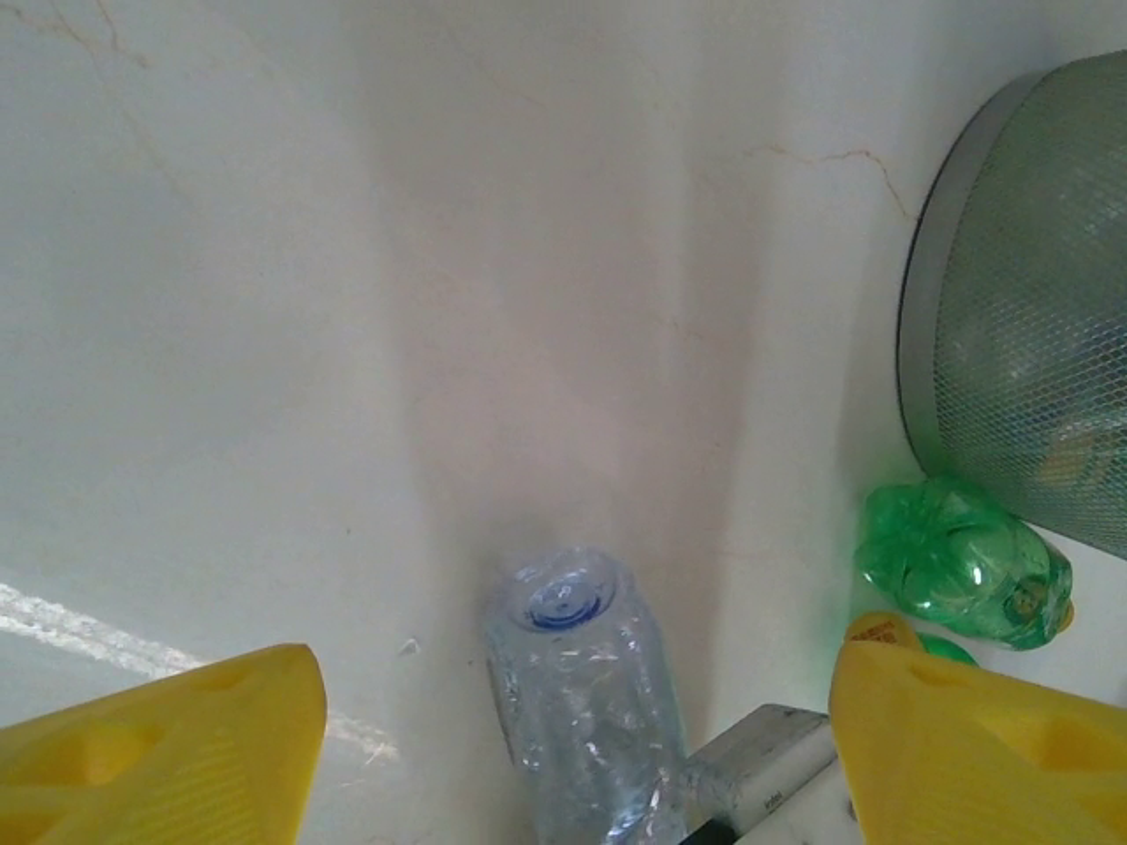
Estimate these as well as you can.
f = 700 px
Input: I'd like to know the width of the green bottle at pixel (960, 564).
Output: 2.3 in.
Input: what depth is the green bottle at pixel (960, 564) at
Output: 11.0 in.
